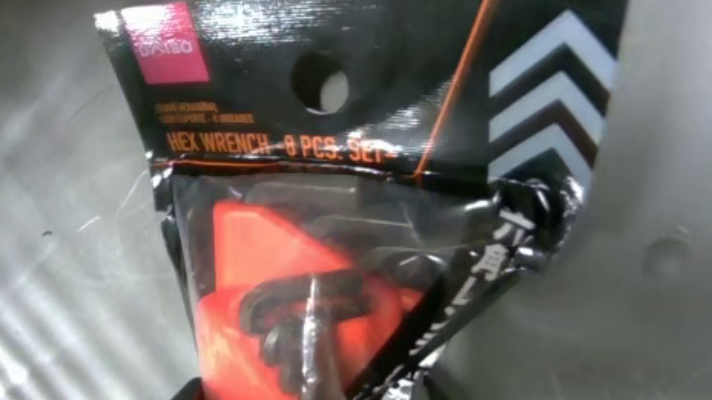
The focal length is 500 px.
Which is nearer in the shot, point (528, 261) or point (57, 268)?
point (528, 261)

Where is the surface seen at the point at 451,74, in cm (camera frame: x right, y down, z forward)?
(1.4, -1.9, 7.8)

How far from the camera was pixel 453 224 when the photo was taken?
3.20 inches

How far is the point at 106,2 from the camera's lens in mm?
96

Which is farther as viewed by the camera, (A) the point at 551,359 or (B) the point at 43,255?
(B) the point at 43,255

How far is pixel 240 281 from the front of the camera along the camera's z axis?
82 millimetres

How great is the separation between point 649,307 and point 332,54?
0.069m

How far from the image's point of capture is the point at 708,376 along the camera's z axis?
0.293 feet

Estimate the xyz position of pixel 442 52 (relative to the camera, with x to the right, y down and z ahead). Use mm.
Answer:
(13, -22, 77)

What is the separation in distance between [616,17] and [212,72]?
63 mm

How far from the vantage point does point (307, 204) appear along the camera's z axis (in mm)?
84

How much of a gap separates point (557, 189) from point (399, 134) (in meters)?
0.026

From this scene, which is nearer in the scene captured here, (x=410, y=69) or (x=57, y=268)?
(x=410, y=69)

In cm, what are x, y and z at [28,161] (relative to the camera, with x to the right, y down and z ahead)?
(-7.6, -0.9, 11.0)

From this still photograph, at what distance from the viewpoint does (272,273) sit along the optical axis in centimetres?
8.1

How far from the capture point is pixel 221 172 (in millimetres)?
91

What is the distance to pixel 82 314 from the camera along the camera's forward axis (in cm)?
11.6

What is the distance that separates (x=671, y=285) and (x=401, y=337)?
4.7 centimetres

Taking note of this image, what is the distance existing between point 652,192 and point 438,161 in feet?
0.117

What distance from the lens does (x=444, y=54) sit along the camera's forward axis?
0.254 feet

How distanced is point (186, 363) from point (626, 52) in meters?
0.107
